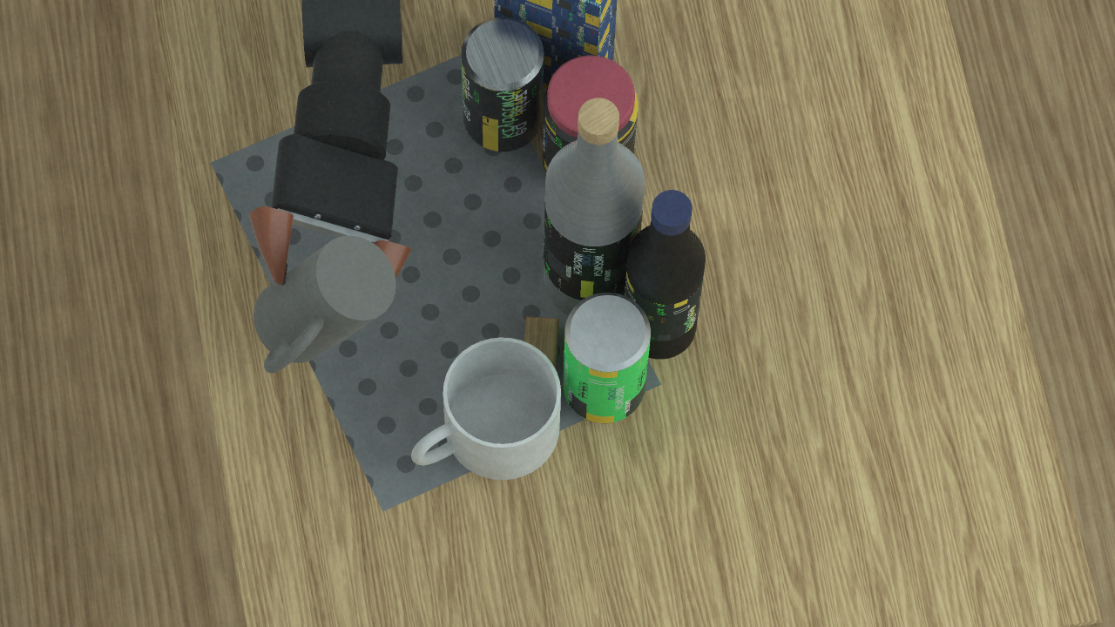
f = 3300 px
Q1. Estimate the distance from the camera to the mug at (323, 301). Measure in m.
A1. about 2.48 meters

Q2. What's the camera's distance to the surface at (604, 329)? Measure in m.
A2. about 2.53 meters

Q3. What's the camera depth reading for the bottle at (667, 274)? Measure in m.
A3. about 2.51 meters

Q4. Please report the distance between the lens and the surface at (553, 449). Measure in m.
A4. about 2.62 meters

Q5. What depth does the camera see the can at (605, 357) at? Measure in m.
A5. about 2.53 meters

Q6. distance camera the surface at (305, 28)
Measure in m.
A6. about 2.60 meters

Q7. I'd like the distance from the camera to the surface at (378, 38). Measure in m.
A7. about 2.60 meters

